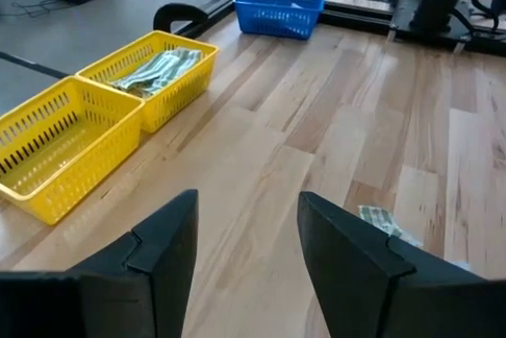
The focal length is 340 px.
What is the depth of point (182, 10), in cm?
60.0
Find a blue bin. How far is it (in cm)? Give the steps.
Pixel: (277, 9)
Endpoints: (235, 7), (318, 14)
Size in the image = sqrt((318 - 235)**2 + (14 - 7)**2) = 83 px
True size ~ 14.3 cm
Distance from the camera = focal length * true size / size in the image = 340 * 14.3 / 83 = 58.6 cm
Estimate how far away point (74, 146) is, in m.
0.386
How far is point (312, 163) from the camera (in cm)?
36.9
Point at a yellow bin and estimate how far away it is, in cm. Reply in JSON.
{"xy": [44, 153], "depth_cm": 37.1}
